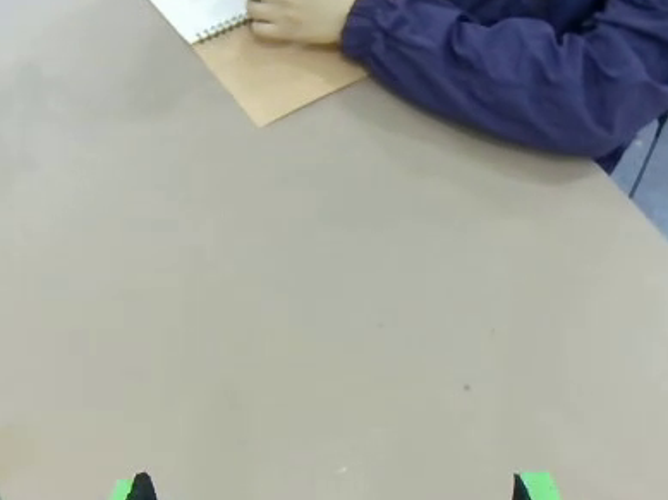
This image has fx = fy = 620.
Camera-to-pixel (303, 445) range? -> approx. 43 cm
Tell me: pixel (239, 50) or pixel (249, 294), which is nearer the camera? -> pixel (249, 294)
Out of pixel (160, 339) and pixel (299, 50), which is closer in? -> pixel (160, 339)
